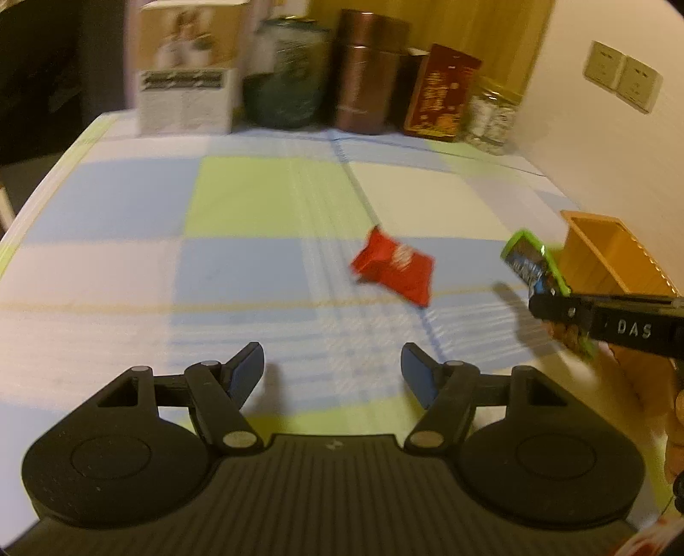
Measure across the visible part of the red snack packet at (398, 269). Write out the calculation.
True span ≈ 3.6 cm
Edges: (388, 287), (411, 247)
Apparent span = √((411 - 388)² + (287 - 247)²) = 46 px
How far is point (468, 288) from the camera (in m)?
0.260
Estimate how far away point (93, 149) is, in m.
0.314
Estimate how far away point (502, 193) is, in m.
0.421
